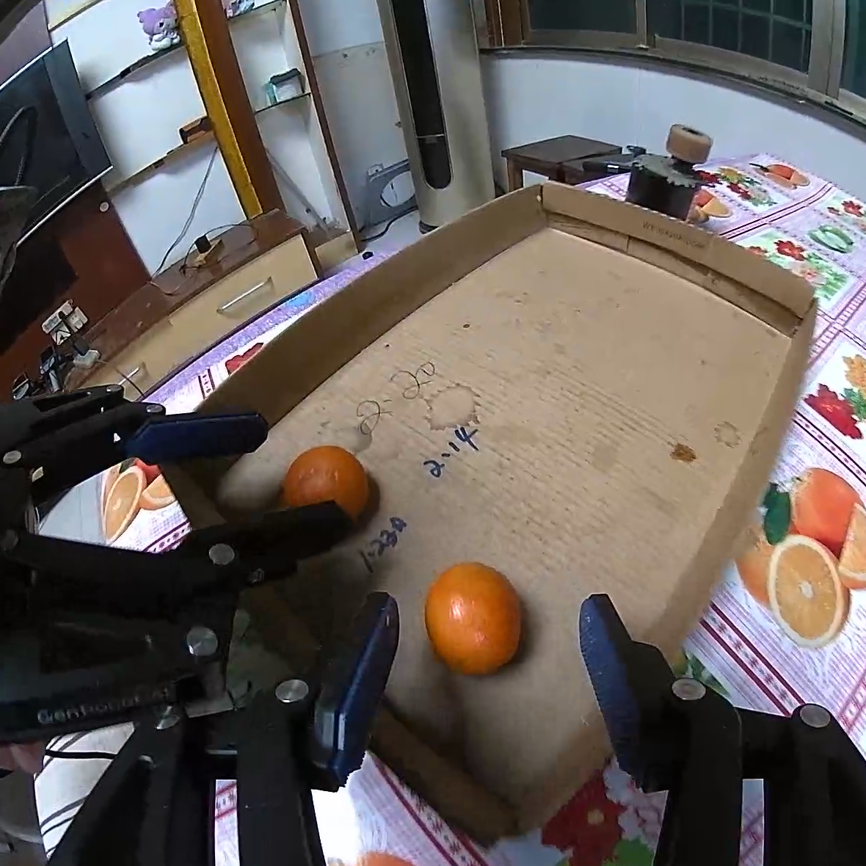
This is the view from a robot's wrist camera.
Estimate how far the shallow cardboard tray at pixel (x=622, y=358) lies from the fruit at pixel (x=472, y=603) in the physical scene. Round it. Spell it out. -> fifteen centimetres
Would the fruit at pixel (x=472, y=603) go between two walls 4 centimetres apart? -> yes
How far into the scene is the fruit at pixel (x=472, y=603), counting from the camera? Round it. Spell it out. -> twelve centimetres
